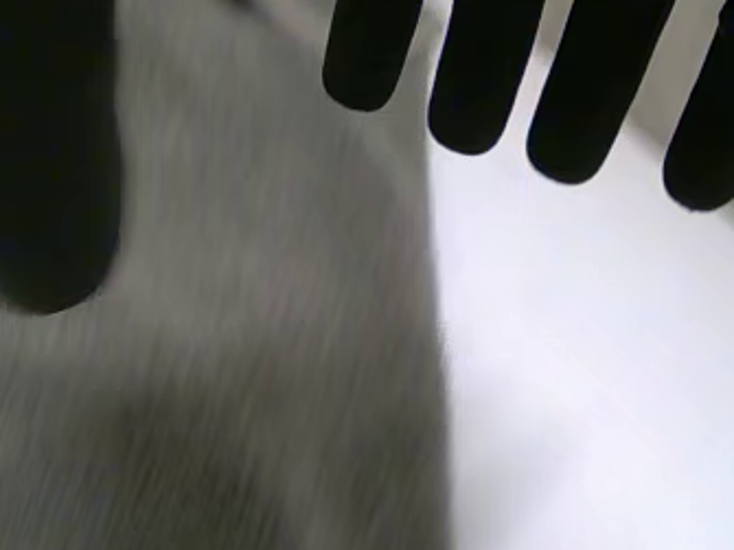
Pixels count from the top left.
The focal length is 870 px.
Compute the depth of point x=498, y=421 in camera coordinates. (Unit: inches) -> Around 12.6 inches.
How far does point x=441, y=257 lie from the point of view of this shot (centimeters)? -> Around 38.1 centimeters.
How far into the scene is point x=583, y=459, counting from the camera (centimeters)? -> Around 32.8 centimeters.
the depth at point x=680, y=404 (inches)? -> Around 15.6 inches.
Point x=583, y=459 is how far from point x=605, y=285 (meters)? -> Around 0.144 meters.
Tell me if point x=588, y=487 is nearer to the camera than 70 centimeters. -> Yes.
